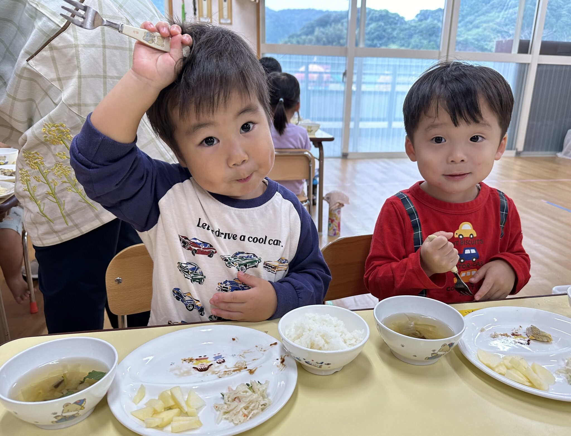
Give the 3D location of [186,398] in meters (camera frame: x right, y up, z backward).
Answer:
(-0.15, -0.27, -0.61)

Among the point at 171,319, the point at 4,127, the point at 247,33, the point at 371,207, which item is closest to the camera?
the point at 171,319

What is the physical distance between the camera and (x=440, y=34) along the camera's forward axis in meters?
6.70

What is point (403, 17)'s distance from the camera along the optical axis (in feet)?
21.3

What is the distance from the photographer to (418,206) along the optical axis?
1.19 meters

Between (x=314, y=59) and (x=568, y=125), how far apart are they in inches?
191

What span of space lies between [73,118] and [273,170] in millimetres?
1578

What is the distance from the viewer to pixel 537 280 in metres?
2.71

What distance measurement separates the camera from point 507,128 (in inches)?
45.0

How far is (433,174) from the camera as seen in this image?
109cm

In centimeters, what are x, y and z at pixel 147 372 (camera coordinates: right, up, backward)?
(-23, -26, -66)

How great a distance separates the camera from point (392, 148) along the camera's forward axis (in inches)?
280

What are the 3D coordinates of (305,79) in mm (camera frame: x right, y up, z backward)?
(324, 2276, -6559)

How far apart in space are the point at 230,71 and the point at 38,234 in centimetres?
78

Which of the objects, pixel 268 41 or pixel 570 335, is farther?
pixel 268 41

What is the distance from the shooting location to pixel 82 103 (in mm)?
1058

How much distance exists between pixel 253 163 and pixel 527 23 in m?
8.03

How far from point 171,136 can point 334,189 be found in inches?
162

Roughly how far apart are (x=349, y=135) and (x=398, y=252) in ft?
19.7

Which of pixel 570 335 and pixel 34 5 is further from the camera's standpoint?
pixel 34 5

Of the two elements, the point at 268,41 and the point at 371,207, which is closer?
the point at 371,207

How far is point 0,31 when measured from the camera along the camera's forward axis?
1084 mm

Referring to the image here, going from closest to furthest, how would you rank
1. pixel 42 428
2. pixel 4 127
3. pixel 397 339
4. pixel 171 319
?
pixel 42 428 → pixel 397 339 → pixel 171 319 → pixel 4 127
